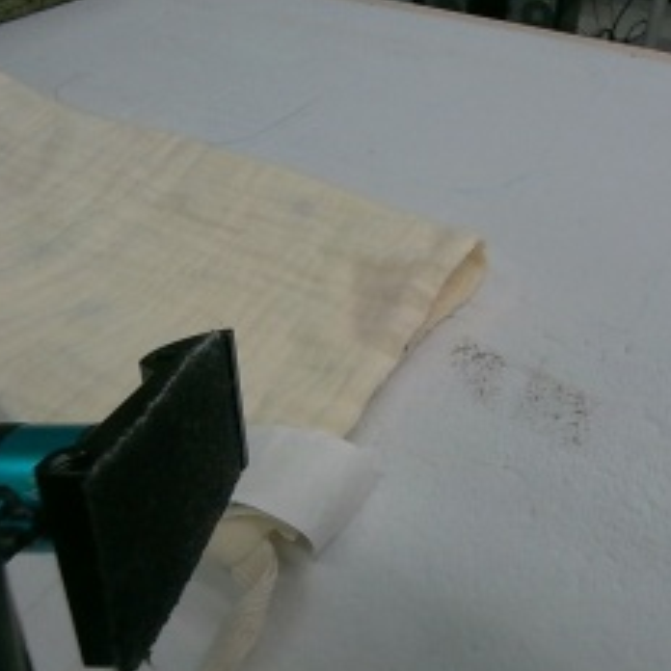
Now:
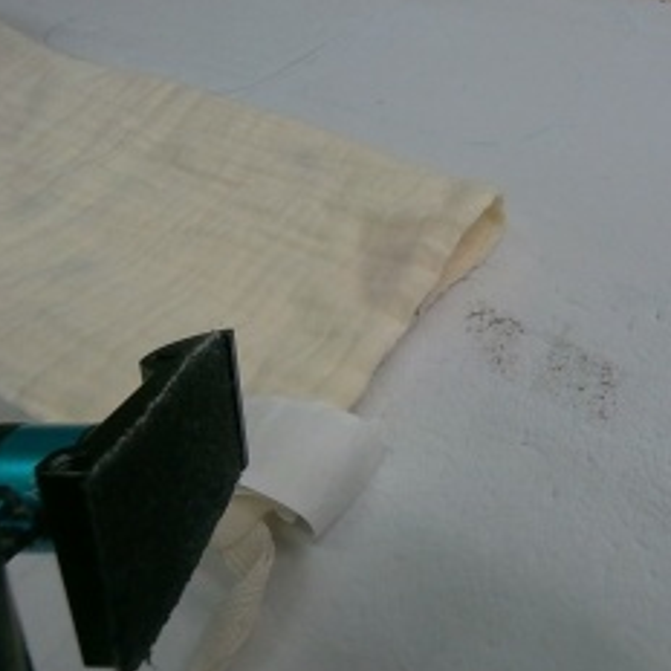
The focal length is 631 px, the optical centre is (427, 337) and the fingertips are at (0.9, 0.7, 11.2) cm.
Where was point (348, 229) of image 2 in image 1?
[342, 272]
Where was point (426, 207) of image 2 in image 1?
[414, 251]
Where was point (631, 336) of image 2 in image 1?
[603, 368]
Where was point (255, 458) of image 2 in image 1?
[257, 469]
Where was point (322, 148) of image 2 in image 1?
[318, 197]
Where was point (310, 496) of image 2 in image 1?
[310, 515]
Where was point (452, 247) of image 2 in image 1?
[438, 288]
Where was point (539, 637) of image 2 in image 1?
[518, 642]
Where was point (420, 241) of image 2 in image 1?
[409, 283]
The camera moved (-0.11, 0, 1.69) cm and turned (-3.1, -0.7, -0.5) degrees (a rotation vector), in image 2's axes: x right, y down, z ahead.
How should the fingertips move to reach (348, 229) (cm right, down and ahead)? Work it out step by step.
Match in image 1: (342, 272)
Lens distortion: small
With the camera's turn undone = (342, 272) rotated by (3.1, 0.7, 0.5) degrees = (350, 237)
Parallax in y = 237 - 229 = 8 px, too small to triangulate
Estimated depth ≈ 21.0 cm
Right of the camera = (x - centre x) × depth / focal length = (348 - 427) × 21.0 / 631 = -2.6 cm
Down from the camera = (y - centre y) × depth / focal length = (229 - 337) × 21.0 / 631 = -3.6 cm
Offset = (right, down, depth) - fingertips = (-2.6, -3.6, 21.0) - (0.9, 0.7, 11.2) = (-3.5, -4.3, 9.8) cm
Between the fingers? no
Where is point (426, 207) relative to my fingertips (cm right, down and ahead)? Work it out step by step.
Match in image 1: (414, 251)
Lens distortion: small
With the camera's turn undone = (414, 251) rotated by (3.1, 0.7, 0.5) degrees = (423, 216)
Parallax in y = 216 - 207 = 9 px, too small to triangulate
Estimated depth ≈ 20.5 cm
Right of the camera = (x - centre x) × depth / focal length = (426 - 427) × 20.5 / 631 = 0.0 cm
Down from the camera = (y - centre y) × depth / focal length = (207 - 337) × 20.5 / 631 = -4.2 cm
Offset = (right, down, depth) - fingertips = (0.0, -4.2, 20.5) - (0.9, 0.7, 11.2) = (-0.9, -4.9, 9.3) cm
Between the fingers? no
